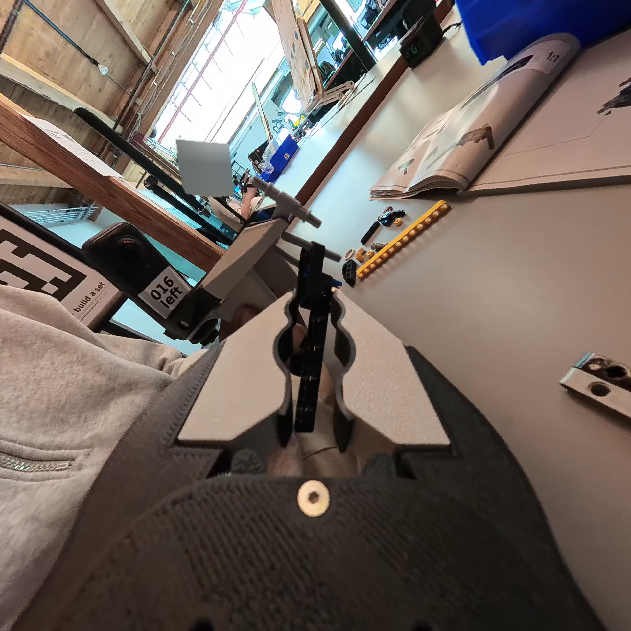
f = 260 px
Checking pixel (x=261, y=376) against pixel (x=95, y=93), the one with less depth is pixel (x=261, y=376).
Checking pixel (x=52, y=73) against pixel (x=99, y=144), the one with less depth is pixel (x=52, y=73).
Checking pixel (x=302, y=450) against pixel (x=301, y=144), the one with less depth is pixel (x=302, y=450).
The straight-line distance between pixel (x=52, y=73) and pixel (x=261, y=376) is 525 cm.
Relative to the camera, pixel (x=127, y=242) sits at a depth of 22 cm.
